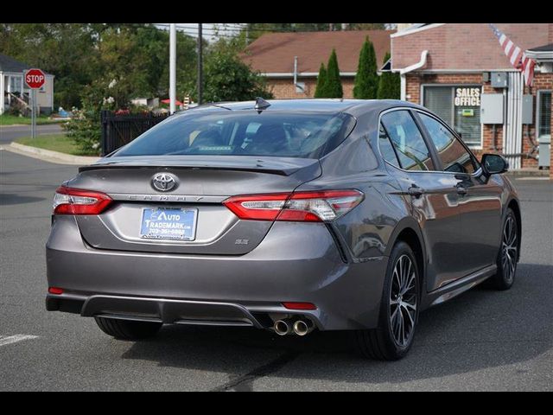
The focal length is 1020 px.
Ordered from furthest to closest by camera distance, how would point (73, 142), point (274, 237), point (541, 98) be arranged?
1. point (73, 142)
2. point (541, 98)
3. point (274, 237)

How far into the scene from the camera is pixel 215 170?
5645mm

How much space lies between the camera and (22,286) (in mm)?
8977

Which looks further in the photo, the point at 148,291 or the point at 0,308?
the point at 0,308

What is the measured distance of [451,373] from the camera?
19.4 ft

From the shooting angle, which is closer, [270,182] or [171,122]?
[270,182]

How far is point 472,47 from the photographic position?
1109 inches

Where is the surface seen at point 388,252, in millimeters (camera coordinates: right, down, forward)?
(662, 263, 6047)

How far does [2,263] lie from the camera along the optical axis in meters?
10.4

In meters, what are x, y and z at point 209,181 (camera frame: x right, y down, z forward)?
(-0.37, -0.14, 5.61)

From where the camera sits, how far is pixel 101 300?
18.9ft

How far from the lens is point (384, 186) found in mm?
6215

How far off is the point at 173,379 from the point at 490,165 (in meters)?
3.67

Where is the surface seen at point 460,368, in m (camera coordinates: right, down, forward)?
(1.09, 0.95, 6.03)

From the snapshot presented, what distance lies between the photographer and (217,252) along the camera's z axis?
5539 millimetres

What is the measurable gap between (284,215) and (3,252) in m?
6.53

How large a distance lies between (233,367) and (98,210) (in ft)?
4.06

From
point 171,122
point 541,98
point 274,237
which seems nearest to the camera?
point 274,237

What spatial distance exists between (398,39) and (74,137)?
1064cm

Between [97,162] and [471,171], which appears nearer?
[97,162]

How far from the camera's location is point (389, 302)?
19.9ft

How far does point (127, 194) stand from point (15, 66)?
253 ft

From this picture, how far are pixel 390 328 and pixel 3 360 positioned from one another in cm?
236
